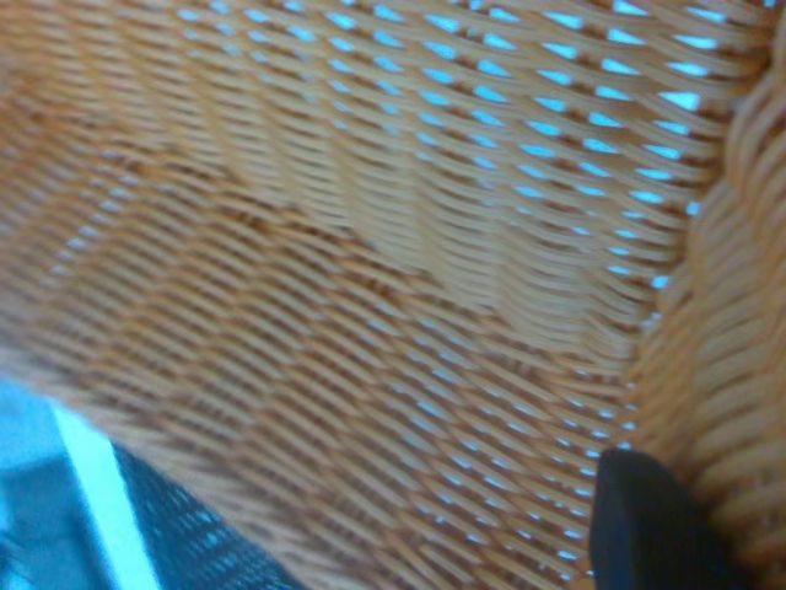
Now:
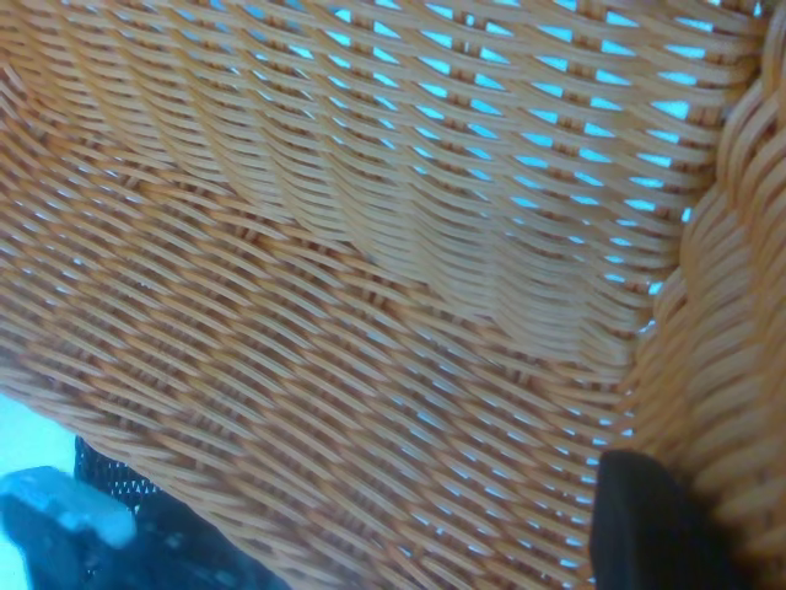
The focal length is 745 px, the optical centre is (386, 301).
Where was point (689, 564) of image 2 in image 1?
on the gripper
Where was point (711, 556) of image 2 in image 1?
on the gripper
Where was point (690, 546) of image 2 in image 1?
on the gripper
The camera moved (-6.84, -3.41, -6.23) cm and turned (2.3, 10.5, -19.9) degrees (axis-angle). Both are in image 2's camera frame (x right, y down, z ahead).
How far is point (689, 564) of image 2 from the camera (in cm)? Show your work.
Same point in image 1: it moves with the camera, so can't triangulate
Depth ≈ 8.8 cm
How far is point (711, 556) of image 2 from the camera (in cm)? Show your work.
Same point in image 1: it moves with the camera, so can't triangulate
Depth ≈ 9.0 cm
